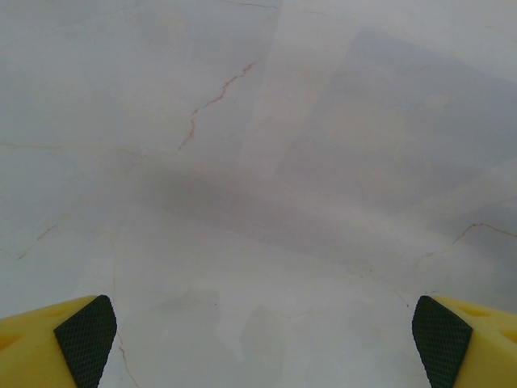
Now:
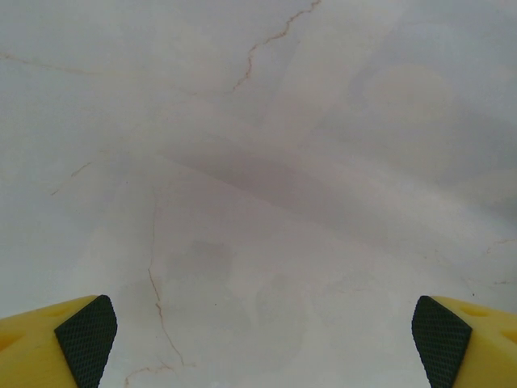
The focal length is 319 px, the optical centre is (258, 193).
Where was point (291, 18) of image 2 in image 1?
[226, 83]
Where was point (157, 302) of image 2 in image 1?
[121, 345]
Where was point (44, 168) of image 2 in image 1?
[11, 235]
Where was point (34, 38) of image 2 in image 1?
[0, 122]
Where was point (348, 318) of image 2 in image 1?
[297, 340]
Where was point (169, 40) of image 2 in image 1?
[120, 112]
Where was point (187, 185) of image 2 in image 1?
[142, 236]
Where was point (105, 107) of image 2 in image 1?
[66, 175]
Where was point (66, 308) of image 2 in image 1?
on the gripper
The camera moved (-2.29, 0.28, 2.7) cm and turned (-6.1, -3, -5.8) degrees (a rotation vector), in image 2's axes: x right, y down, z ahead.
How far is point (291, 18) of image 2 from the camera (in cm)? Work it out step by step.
Same point in image 1: (226, 83)
Lens distortion: small
Without the rotation = (226, 83) rotated by (6.1, 3, 5.8) degrees = (255, 42)
Parallax in x = 255 - 291 = -36 px
Pixels from centre = 255 - 258 = -3 px
Depth = (focal length × move right - pixels from centre × move ahead) / parallax = (319 × (-2.29) - (-3) × 2.7) / (-36) = (-730.51 - (-8.1)) / (-36) = -722.41 / (-36) = 20.1 cm
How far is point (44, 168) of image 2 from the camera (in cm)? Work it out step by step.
Same point in image 1: (11, 235)
Lens distortion: small
Without the rotation = (11, 235) rotated by (6.1, 3, 5.8) degrees = (36, 177)
Parallax in y = 177 - 168 = 9 px, too small to triangulate
Depth by eye ≈ 15.6 cm
